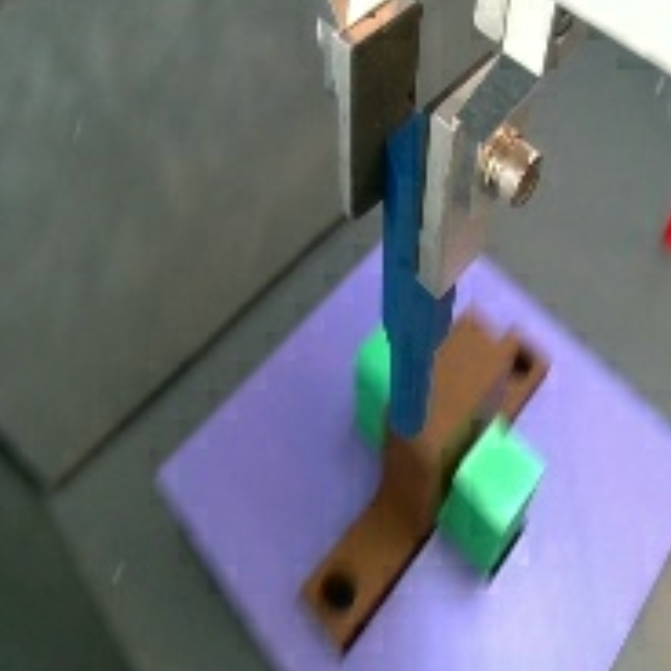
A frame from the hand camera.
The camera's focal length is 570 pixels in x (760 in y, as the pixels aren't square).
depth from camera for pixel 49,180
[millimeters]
378mm
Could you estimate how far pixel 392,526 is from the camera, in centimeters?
30.3cm
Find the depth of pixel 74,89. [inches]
15.0in
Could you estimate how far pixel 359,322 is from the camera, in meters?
0.375m
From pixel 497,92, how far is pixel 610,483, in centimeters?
26.4cm
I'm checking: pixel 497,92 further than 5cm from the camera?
Yes
